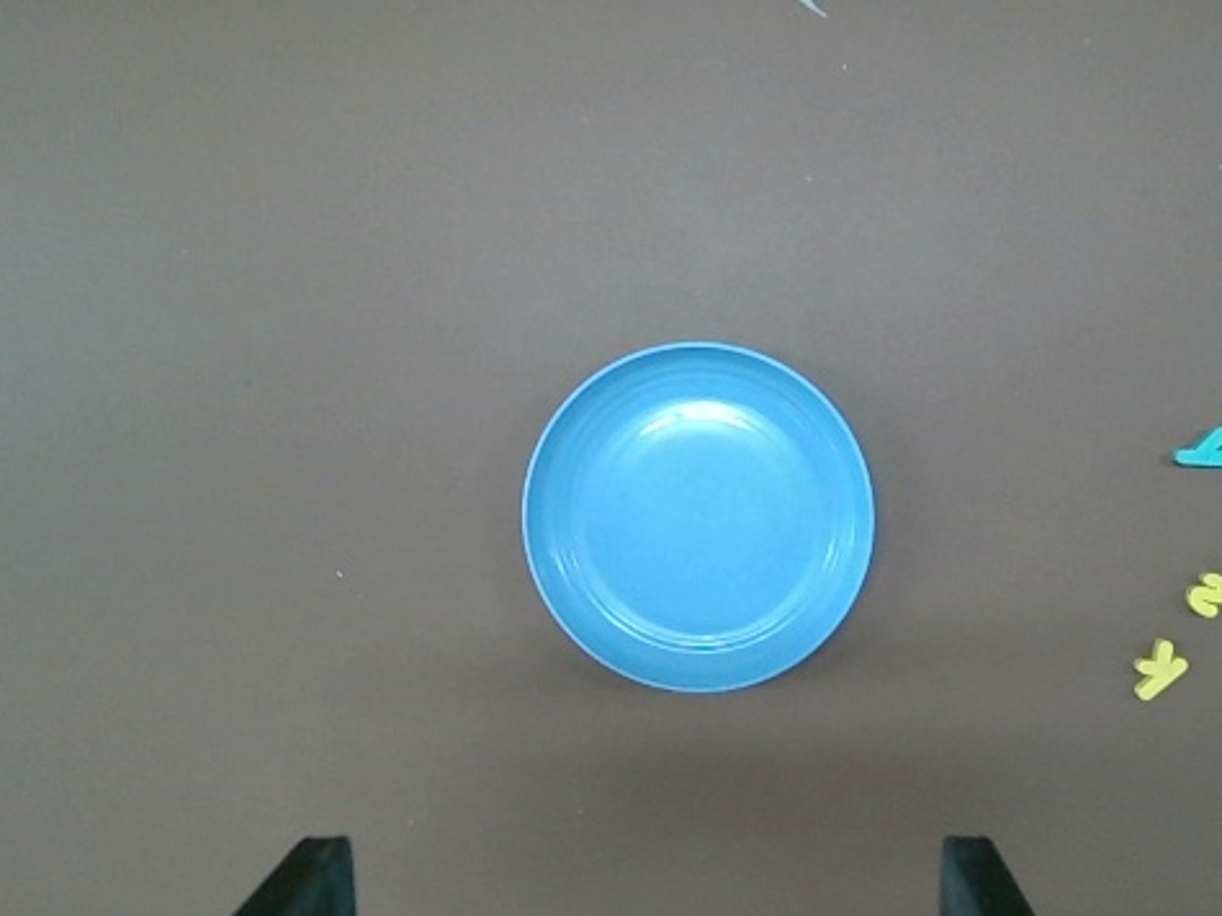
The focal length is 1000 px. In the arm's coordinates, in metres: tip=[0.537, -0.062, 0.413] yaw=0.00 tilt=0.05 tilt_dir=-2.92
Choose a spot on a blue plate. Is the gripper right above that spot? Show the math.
Blue plate: at (698, 515)
Spot straight below the gripper: (733, 518)
Offset right in the image ≈ -0.020 m
Offset up in the image ≈ 0.002 m
Image right, in the arm's axes = (cos(yaw), sin(yaw)) = (cos(0.00), sin(0.00)) = (1.000, 0.000)
Image up, in the arm's axes = (-sin(yaw), cos(yaw)) = (0.000, 1.000)
Move = offset right × image right + offset up × image up = -0.020 × (1.000, 0.000) + 0.002 × (0.000, 1.000) = (-0.020, 0.002) m
New position = tip + move = (0.537, -0.062) + (-0.020, 0.002) = (0.517, -0.060) m
Length of the move = √((-0.020)² + 0.002²) = 0.02010 m
Lined up (within 0.02 m)? 0.02010 ≥ 0.02, so no
